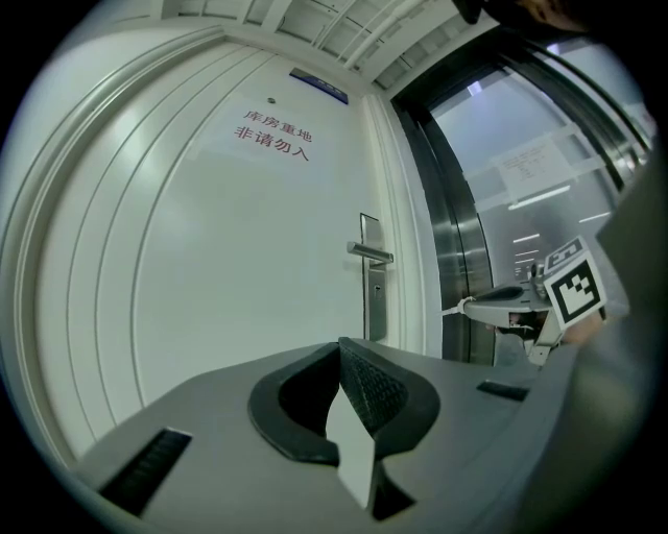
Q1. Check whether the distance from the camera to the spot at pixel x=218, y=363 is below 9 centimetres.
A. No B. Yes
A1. A

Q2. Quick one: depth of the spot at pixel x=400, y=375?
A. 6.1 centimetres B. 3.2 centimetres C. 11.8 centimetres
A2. A

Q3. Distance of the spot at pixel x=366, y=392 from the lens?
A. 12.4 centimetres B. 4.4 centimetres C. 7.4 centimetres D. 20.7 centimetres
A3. C

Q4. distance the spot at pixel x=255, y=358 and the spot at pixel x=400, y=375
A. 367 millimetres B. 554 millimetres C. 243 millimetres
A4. C

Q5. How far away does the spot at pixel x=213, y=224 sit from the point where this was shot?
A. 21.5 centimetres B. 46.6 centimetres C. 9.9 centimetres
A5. A

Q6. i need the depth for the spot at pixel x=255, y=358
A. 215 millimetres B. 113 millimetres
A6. A

